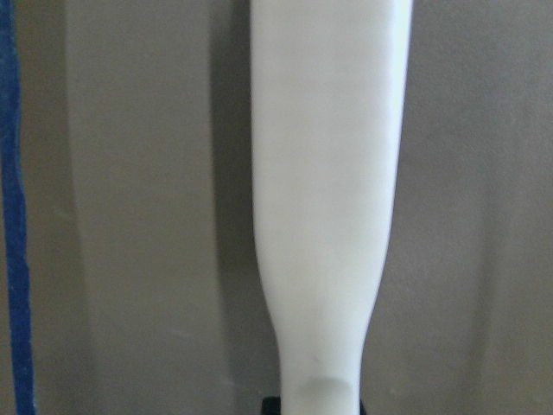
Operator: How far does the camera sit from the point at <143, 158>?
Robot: 164 mm
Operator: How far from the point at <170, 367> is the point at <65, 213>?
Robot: 82 mm
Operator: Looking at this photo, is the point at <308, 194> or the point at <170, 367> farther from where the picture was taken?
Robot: the point at <170, 367>
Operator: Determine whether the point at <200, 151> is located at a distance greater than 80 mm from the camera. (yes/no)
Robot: yes
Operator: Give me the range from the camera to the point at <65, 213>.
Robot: 169 mm
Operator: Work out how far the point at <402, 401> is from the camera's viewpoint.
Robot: 184 mm
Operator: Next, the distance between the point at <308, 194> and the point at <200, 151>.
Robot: 63 mm
